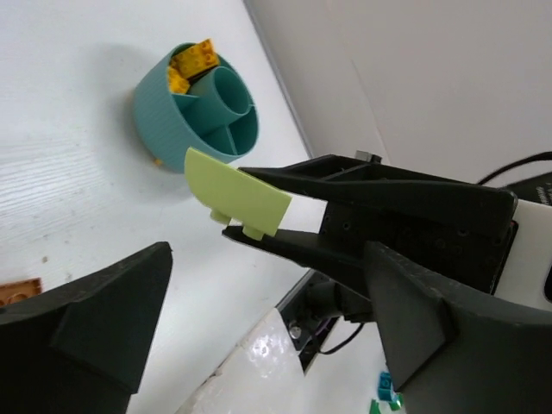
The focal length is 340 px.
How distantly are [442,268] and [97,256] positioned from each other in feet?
1.050

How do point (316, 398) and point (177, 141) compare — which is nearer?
point (177, 141)

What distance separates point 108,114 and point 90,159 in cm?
6.6

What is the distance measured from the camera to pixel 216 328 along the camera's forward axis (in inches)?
17.30

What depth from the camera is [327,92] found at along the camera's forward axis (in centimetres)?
78.8

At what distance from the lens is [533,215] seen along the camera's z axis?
15.7cm

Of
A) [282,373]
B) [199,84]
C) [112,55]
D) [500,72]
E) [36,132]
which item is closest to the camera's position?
[36,132]

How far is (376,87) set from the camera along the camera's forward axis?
0.732 metres

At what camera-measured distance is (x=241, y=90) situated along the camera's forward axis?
1.383 feet

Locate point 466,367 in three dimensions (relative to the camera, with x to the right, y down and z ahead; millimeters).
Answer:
(39, 32, 69)

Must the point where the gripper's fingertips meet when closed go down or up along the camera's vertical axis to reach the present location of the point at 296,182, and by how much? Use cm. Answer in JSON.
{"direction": "up", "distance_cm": 3.0}

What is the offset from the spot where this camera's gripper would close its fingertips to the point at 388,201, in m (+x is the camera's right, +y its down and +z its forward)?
(0.057, -0.021, 0.008)

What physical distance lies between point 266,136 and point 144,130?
0.302 metres

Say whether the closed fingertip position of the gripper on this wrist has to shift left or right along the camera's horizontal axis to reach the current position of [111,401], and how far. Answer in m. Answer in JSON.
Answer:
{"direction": "left", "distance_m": 0.043}

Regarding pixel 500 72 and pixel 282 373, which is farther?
pixel 500 72

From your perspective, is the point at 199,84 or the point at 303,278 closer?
the point at 199,84

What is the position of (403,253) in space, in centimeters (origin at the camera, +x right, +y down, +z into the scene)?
(6.8, 2.3, 18.4)

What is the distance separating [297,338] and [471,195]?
1.526ft

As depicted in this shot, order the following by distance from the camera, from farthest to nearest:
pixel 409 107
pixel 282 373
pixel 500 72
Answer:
pixel 409 107 → pixel 500 72 → pixel 282 373

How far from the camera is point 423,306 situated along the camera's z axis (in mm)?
88

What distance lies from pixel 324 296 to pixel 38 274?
0.412 m

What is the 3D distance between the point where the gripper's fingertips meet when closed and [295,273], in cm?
47.2

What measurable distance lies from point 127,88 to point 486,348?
0.469m

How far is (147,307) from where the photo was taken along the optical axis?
12.4 cm

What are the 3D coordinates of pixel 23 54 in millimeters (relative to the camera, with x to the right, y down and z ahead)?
(-258, -159, 338)

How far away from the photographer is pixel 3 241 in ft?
0.936

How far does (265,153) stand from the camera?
0.633 metres
